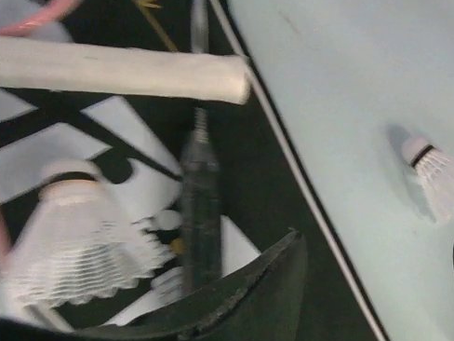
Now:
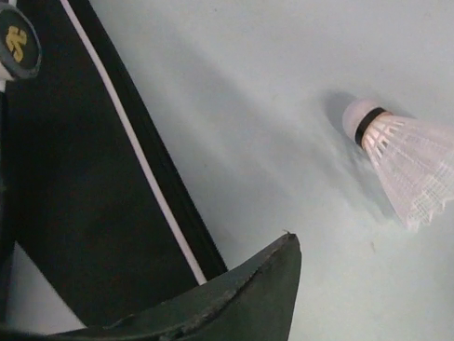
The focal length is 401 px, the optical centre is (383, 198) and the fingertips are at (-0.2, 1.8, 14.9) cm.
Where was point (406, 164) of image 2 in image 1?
[440, 183]
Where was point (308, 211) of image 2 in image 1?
[376, 204]
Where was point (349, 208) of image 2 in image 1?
[401, 206]
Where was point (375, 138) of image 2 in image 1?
[426, 164]
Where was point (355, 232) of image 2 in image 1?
[404, 223]
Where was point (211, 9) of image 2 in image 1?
[314, 48]
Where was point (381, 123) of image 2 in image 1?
[430, 155]
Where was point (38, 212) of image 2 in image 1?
[232, 187]
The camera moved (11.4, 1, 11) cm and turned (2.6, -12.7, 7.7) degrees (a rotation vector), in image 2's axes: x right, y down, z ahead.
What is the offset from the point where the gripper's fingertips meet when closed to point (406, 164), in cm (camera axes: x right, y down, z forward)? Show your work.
In image 1: (440, 183)
Lens distortion: small
Without the rotation = (440, 183) rotated by (-2.6, 12.7, -7.7) degrees = (533, 187)
Shift in x = 533 − 406 = 127 px
Pixels from centre = 533 − 383 = 150 px
Depth = (focal length × move right − pixels from centre × move ahead) / shift = (401 × 11.4 − 150 × 11) / 127 = (4571.4 − 1650) / 127 = 2921.4 / 127 = 23.0 cm
Right of the camera = (x − centre x) × depth / focal length = (406 − 383) × 23.0 / 401 = 1.3 cm
Down from the camera = (y − centre y) × depth / focal length = (164 − 198) × 23.0 / 401 = -2.0 cm
Offset = (right, down, depth) − fingertips = (1.3, -2.0, 23.0) − (-0.2, 1.8, 14.9) = (1.5, -3.8, 8.1) cm
Between the fingers? no
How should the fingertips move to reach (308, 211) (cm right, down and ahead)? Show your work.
In image 1: (376, 204)
Lens distortion: small
Without the rotation = (376, 204) rotated by (-2.6, 12.7, -7.7) degrees = (468, 217)
Shift in x = 468 − 308 = 160 px
Pixels from centre = 468 − 383 = 85 px
Depth = (focal length × move right − pixels from centre × move ahead) / shift = (401 × 11.4 − 85 × 11) / 160 = (4571.4 − 935) / 160 = 3636.4 / 160 = 22.7 cm
Right of the camera = (x − centre x) × depth / focal length = (308 − 383) × 22.7 / 401 = -4.2 cm
Down from the camera = (y − centre y) × depth / focal length = (211 − 198) × 22.7 / 401 = 0.7 cm
Offset = (right, down, depth) − fingertips = (-4.2, 0.7, 22.7) − (-0.2, 1.8, 14.9) = (-4.0, -1.1, 7.8) cm
Between the fingers? no
